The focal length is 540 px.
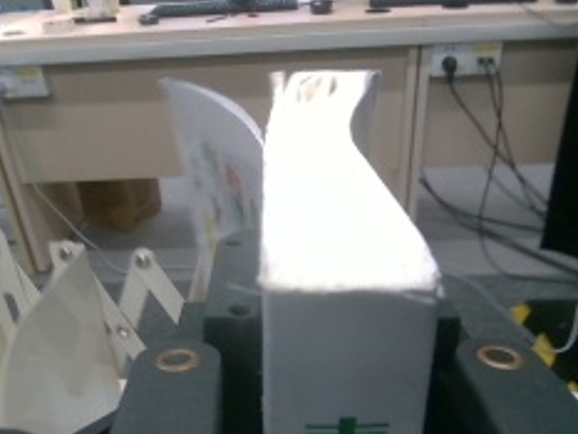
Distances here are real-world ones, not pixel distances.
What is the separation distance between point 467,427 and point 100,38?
147.8cm

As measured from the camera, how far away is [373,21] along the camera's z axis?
1377mm

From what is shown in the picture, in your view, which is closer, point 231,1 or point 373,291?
point 373,291

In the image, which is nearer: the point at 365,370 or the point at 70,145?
the point at 365,370

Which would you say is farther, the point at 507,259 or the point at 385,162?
the point at 507,259

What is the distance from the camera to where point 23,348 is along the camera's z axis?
0.24 m

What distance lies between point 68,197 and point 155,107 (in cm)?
59.8

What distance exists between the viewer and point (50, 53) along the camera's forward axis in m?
1.38

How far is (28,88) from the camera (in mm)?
1424

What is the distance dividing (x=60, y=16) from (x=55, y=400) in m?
1.68

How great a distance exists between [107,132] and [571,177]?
3.938 feet

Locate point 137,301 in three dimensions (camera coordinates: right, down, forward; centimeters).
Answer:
(-9.0, 5.0, 31.4)

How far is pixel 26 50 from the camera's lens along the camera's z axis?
1.38m

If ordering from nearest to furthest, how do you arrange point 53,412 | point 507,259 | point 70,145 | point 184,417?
point 184,417 < point 53,412 < point 70,145 < point 507,259

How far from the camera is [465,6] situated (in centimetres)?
145.7

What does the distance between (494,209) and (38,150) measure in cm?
150.8

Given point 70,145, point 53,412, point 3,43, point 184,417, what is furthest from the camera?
point 70,145

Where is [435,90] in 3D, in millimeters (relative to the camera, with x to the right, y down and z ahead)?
(386, -335, 1465)

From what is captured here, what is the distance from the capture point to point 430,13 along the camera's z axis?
1.39 m

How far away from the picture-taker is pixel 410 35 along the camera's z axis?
4.485ft

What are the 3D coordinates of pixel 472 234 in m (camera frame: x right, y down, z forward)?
(0.620, 0.060, 1.862)

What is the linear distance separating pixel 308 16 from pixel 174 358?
59.32 inches

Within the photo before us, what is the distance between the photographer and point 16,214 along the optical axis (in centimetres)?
163.1
